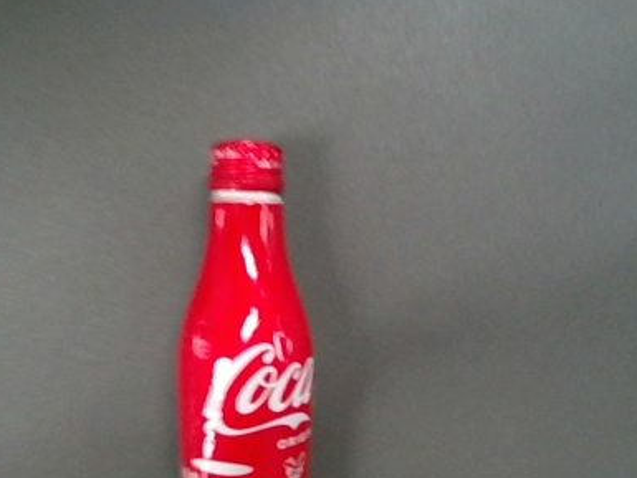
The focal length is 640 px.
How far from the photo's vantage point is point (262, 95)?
0.267 meters

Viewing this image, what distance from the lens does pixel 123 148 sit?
0.264 metres

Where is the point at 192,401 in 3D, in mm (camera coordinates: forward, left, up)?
(225, 46, -59)

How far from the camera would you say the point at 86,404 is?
26.3 cm

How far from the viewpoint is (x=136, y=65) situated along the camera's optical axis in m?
0.264

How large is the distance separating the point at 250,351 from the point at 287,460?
4.3 centimetres

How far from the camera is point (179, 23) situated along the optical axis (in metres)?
0.265

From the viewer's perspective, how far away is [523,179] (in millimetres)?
274

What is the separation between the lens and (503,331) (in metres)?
0.275

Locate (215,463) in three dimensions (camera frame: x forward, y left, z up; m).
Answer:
(0.219, 0.037, -0.080)

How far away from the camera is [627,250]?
278 mm

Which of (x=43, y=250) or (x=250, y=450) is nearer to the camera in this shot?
(x=250, y=450)

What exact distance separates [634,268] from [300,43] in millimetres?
169

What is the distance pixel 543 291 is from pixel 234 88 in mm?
155

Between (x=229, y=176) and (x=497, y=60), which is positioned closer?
(x=229, y=176)

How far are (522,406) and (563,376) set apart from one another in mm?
22

